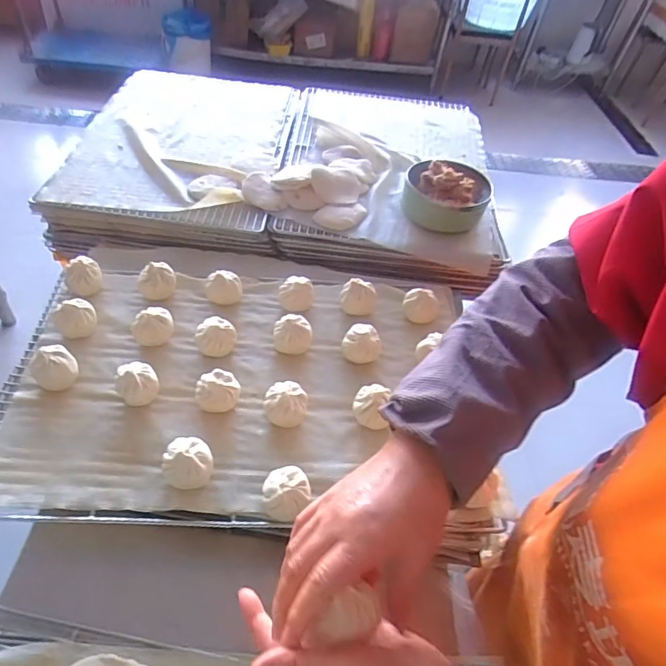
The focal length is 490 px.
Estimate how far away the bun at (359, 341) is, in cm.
67.2
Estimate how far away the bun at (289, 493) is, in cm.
52.0
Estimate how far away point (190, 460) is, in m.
0.516
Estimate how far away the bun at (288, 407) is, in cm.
59.7
